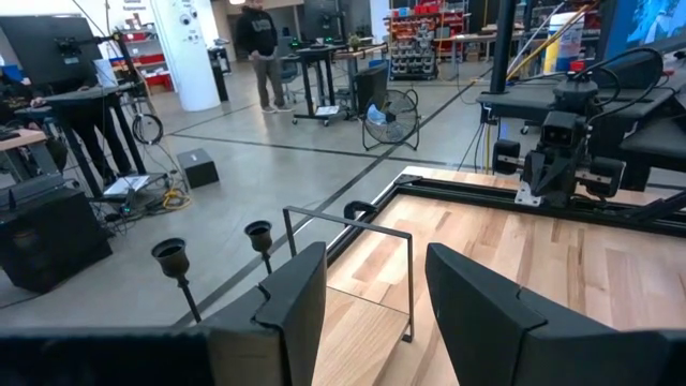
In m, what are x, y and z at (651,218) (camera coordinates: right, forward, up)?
(0.550, 0.620, -0.041)

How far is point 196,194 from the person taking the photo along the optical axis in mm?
2630

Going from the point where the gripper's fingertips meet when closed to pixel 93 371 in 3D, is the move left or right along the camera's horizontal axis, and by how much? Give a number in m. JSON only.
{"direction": "left", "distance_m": 0.037}

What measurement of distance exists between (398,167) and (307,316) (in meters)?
2.561

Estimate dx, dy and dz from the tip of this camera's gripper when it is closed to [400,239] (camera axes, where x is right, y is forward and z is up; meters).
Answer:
(0.096, 0.573, -0.067)

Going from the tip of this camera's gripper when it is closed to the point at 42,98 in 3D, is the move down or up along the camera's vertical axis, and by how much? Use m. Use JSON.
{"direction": "up", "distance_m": 0.621}

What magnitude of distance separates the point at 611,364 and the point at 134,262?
231.1 cm

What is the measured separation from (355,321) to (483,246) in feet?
1.003

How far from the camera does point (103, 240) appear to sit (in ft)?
6.532

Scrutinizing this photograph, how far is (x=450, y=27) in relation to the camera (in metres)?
4.652

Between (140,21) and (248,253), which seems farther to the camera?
(140,21)

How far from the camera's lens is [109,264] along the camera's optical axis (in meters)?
1.973

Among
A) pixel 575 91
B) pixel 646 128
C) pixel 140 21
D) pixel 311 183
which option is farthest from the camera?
pixel 140 21

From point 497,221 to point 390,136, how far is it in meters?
2.606

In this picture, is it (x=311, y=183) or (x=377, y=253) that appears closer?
(x=377, y=253)

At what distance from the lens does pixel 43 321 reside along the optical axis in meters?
1.638

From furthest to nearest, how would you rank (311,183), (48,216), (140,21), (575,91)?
(140,21), (311,183), (48,216), (575,91)

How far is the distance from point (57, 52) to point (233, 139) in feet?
5.233

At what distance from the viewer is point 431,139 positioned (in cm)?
298.5

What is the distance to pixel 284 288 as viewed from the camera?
74mm

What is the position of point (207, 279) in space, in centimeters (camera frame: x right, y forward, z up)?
(-68.6, 170.9, -41.3)

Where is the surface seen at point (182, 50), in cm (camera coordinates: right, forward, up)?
(-190.3, 401.1, 168.1)

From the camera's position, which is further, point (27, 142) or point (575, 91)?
point (27, 142)

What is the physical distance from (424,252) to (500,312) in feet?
1.944

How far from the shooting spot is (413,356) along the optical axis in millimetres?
448

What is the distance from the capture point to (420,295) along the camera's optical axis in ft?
1.780

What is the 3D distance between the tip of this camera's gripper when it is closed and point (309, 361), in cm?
3.8
